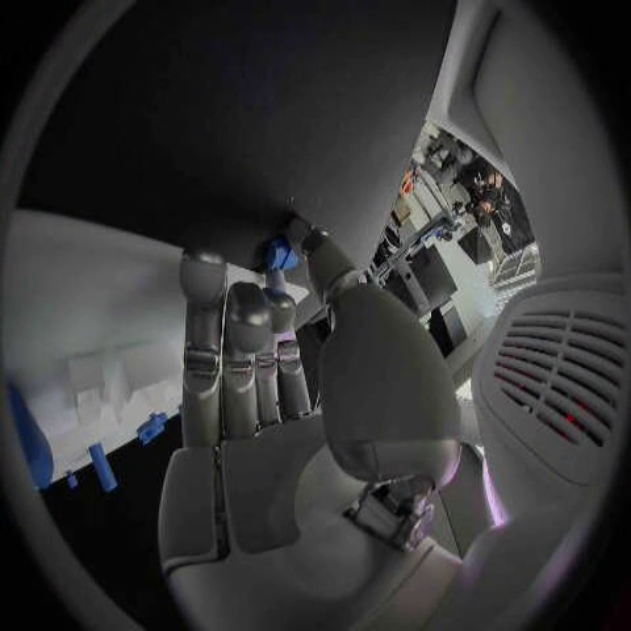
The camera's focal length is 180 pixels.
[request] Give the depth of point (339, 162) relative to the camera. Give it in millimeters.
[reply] Point (339, 162) has a depth from the camera of 88 mm.
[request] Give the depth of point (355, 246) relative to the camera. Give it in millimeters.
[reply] Point (355, 246) has a depth from the camera of 259 mm.
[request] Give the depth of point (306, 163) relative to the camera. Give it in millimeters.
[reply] Point (306, 163) has a depth from the camera of 75 mm.
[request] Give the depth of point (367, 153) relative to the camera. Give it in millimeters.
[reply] Point (367, 153) has a depth from the camera of 94 mm.
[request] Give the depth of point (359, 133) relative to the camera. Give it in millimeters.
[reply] Point (359, 133) has a depth from the camera of 76 mm.
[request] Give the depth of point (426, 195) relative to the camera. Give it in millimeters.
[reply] Point (426, 195) has a depth from the camera of 2083 mm.
